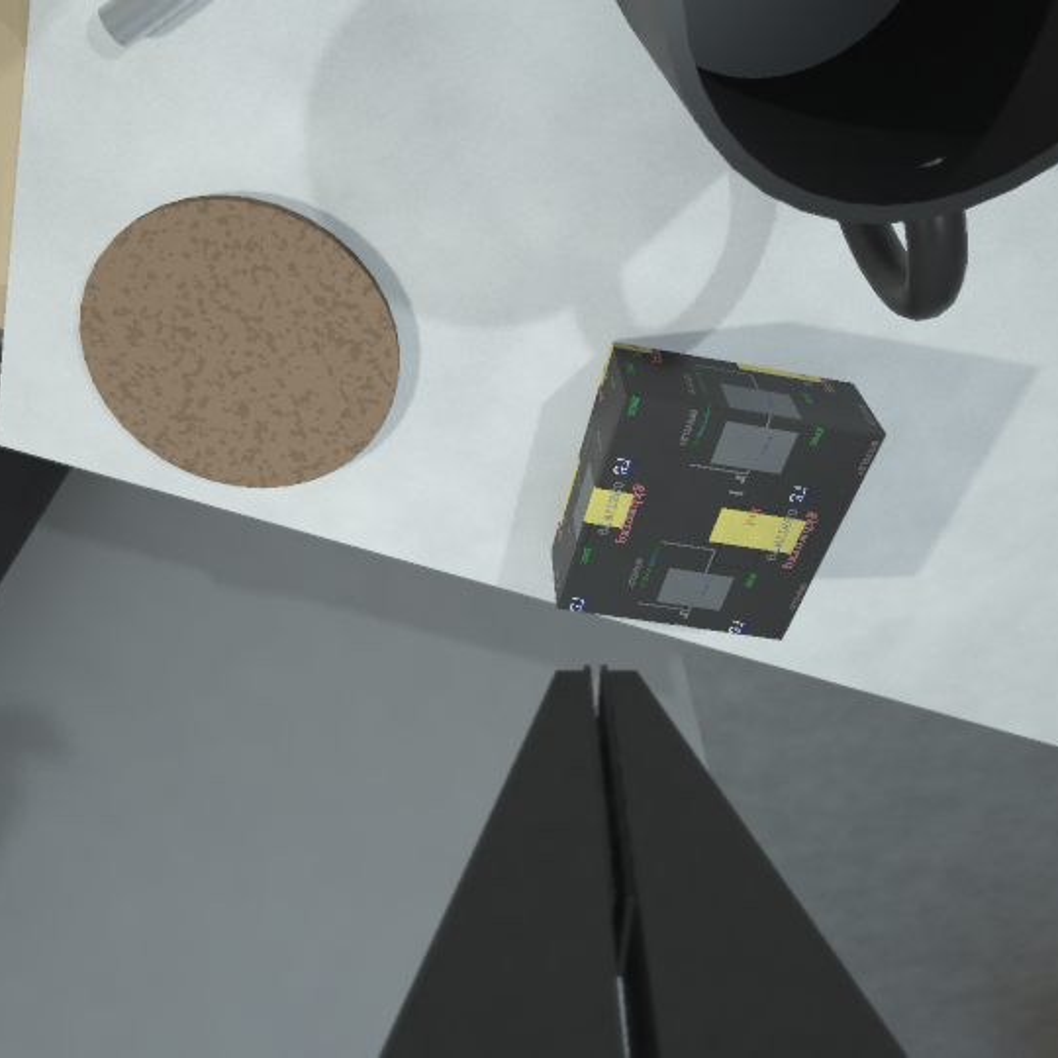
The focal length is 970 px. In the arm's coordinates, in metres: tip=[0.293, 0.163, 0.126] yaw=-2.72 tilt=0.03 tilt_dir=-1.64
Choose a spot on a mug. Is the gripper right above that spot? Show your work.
Mug: pixel (902, 108)
Where the gripper would land: (528, 197)
Gap right in the picture: about 0.069 m
Gap up in the picture: about 0.032 m
Picture right, in the arm's axes = (cos(yaw), sin(yaw)) = (cos(-2.72), sin(-2.72)) = (-0.912, -0.409)
Picture up, in the arm's axes = (-sin(yaw), cos(yaw)) = (0.409, -0.912)
Move = gap right * picture right + gap up * picture up = 0.069 * (-0.912, -0.409) + 0.032 * (0.409, -0.912) = (-0.050, -0.057) m
New position = tip + move = (0.293, 0.163) + (-0.050, -0.057) = (0.243, 0.106) m
Length of the move = sqrt((-0.050)^2 + (-0.057)^2) = 0.076 m
Lined up (within 0.02 m)? 0.076 >= 0.02, so no
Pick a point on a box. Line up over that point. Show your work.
Box: pixel (708, 490)
Where the gripper would land: (528, 197)
Gap right in the picture: about 0.049 m
Gap up in the picture: about -0.071 m
Picture right, in the arm's axes = (cos(yaw), sin(yaw)) = (cos(-2.72), sin(-2.72)) = (-0.912, -0.409)
Picture up, in the arm's axes = (-sin(yaw), cos(yaw)) = (0.409, -0.912)
Move = gap right * picture right + gap up * picture up = 0.049 * (-0.912, -0.409) + (-0.071) * (0.409, -0.912) = (-0.074, 0.045) m
New position = tip + move = (0.293, 0.163) + (-0.074, 0.045) = (0.219, 0.208) m
Length of the move = sqrt((-0.074)^2 + 0.045^2) = 0.087 m
Lined up before the move (within 0.02 m)? 0.087 >= 0.02, so no
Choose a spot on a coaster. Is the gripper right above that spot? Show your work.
Coaster: pixel (240, 341)
Where the gripper would land: (528, 197)
Gap right in the picture: about -0.079 m
Gap up in the picture: about -0.038 m
Picture right, in the arm's axes = (cos(yaw), sin(yaw)) = (cos(-2.72), sin(-2.72)) = (-0.912, -0.409)
Picture up, in the arm's axes = (-sin(yaw), cos(yaw)) = (0.409, -0.912)
Move = gap right * picture right + gap up * picture up = -0.079 * (-0.912, -0.409) + (-0.038) * (0.409, -0.912) = (0.057, 0.067) m
New position = tip + move = (0.293, 0.163) + (0.057, 0.067) = (0.350, 0.230) m
Length of the move = sqrt(0.057^2 + 0.067^2) = 0.088 m
Lined up (within 0.02 m)? 0.088 >= 0.02, so no
